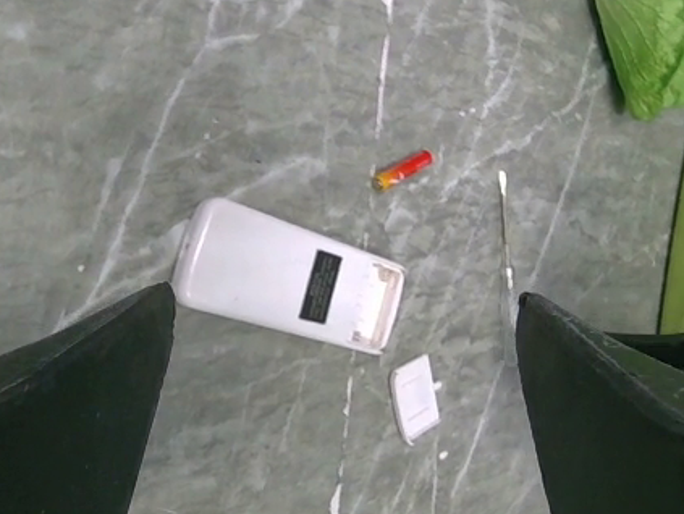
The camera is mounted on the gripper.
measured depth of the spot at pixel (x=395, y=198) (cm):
38
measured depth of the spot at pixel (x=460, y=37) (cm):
41
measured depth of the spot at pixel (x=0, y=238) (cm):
26
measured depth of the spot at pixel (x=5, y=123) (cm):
26
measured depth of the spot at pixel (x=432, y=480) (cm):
42
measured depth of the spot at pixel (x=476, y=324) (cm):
43
